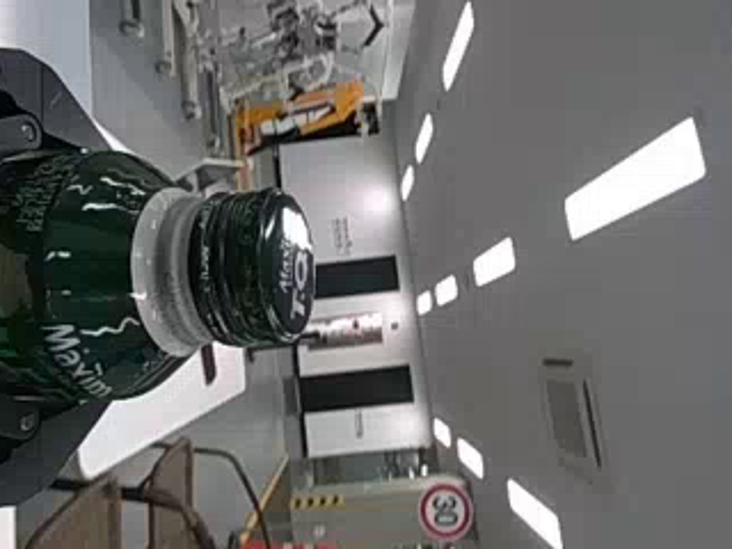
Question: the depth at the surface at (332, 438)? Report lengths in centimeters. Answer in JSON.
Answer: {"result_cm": 773.5}

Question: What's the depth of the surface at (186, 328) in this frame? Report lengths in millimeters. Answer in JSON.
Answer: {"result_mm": 122}

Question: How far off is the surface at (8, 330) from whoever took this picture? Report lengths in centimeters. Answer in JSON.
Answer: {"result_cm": 10.6}

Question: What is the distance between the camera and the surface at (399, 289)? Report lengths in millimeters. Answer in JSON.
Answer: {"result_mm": 8121}

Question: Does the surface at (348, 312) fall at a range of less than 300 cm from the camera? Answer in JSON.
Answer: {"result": false}

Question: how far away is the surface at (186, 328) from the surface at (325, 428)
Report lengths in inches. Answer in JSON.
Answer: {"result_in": 315.5}

